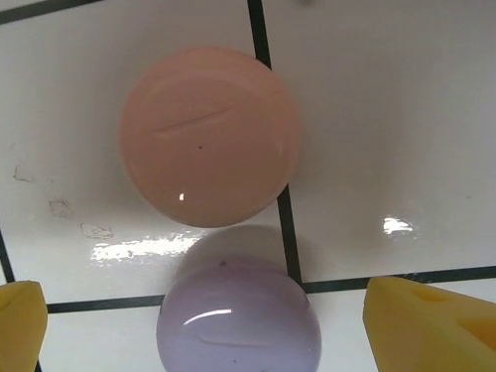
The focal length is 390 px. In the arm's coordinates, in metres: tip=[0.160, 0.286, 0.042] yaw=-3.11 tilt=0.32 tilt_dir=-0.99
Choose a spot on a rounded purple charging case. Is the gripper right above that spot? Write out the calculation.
Rounded purple charging case: pixel (238, 324)
Where the gripper would land: (220, 243)
Error right in the image ~ 0.006 m
Error up in the image ~ -0.017 m
Image right, in the arm's axes = (cos(yaw), sin(yaw)) = (cos(-3.11), sin(-3.11)) = (-1.000, -0.032)
Image up, in the arm's axes = (-sin(yaw), cos(yaw)) = (0.032, -1.000)
Move = error right * image right + error up * image up = 0.006 * (-1.000, -0.032) + (-0.017) * (0.032, -1.000) = (-0.007, 0.017) m
New position = tip + move = (0.160, 0.286) + (-0.007, 0.017) = (0.153, 0.303) m
Length of the move = sqrt((-0.007)**2 + 0.017**2) = 0.018 m
Lined up (within 0.02 m)? 0.018 < 0.02, so yes
